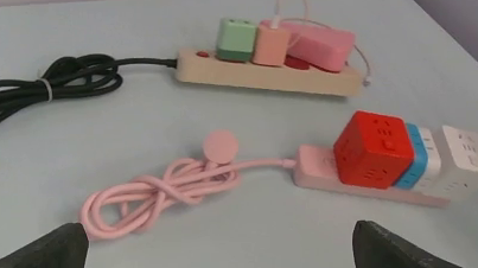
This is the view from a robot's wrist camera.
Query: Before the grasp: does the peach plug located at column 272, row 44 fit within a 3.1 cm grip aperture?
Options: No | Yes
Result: No
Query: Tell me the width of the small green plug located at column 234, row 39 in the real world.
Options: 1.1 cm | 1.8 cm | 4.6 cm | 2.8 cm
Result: 4.6 cm
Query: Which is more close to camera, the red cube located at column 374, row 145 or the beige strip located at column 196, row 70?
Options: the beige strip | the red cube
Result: the red cube
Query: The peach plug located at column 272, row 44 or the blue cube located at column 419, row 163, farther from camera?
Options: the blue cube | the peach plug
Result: the peach plug
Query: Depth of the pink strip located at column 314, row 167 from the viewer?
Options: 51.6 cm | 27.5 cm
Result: 51.6 cm
